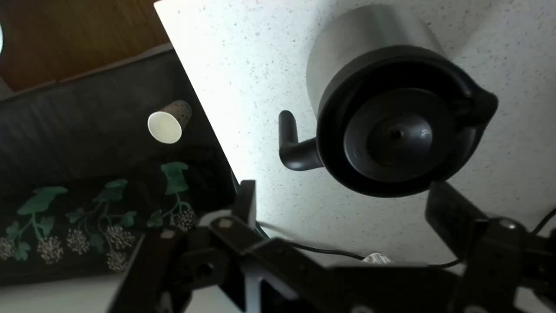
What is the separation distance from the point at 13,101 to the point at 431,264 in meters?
1.218

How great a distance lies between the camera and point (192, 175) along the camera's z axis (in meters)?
0.918

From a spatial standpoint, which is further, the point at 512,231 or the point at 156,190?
the point at 156,190

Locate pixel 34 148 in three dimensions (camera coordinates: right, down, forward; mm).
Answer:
(-803, -29, 1041)

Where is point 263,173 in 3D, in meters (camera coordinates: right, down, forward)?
(-0.026, 0.025, 0.511)

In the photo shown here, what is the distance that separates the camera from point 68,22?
1.341 m

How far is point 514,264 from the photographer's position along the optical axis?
8.7 centimetres

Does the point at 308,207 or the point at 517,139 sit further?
the point at 308,207

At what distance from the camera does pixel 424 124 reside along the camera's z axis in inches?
9.52

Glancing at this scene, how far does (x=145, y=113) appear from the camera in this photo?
0.914 m

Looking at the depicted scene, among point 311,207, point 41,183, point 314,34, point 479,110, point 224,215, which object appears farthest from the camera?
point 41,183

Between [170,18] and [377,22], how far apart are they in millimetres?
248

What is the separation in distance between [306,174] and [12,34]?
5.269ft

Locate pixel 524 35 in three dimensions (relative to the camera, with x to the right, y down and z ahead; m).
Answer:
(0.282, -0.141, 0.369)

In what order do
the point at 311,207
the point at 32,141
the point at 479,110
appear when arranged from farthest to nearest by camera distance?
the point at 32,141 → the point at 311,207 → the point at 479,110

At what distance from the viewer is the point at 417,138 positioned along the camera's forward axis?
0.821 ft

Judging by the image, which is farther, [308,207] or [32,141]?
[32,141]

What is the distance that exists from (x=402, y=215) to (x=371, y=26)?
0.346 m

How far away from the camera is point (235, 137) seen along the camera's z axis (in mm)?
478

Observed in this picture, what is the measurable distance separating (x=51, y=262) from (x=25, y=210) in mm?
201

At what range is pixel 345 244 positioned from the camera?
589 millimetres

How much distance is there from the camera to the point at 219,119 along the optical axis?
46.4 cm

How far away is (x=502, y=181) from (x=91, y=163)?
1.110 meters
